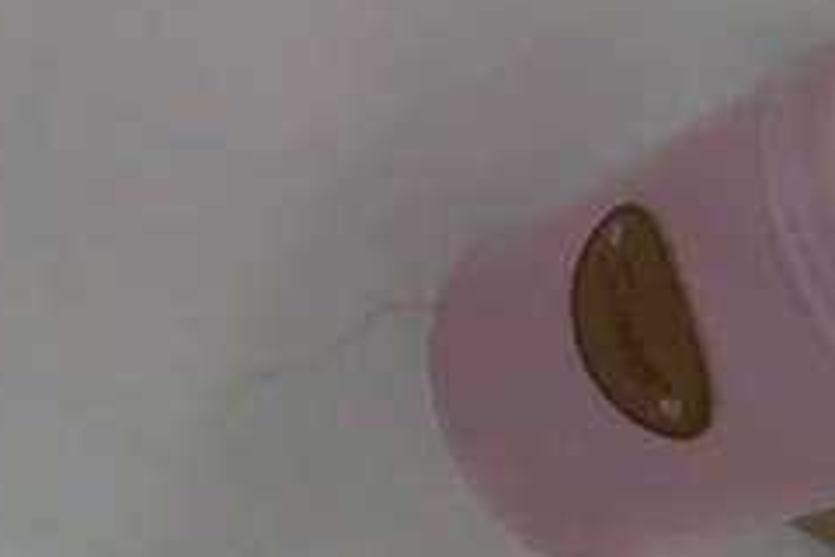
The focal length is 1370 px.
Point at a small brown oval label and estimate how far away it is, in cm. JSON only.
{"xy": [634, 322], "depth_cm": 33.0}
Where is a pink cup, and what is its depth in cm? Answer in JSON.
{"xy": [634, 409], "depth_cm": 33.3}
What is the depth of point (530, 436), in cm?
36.5
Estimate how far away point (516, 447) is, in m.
0.370
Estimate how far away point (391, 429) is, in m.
0.385
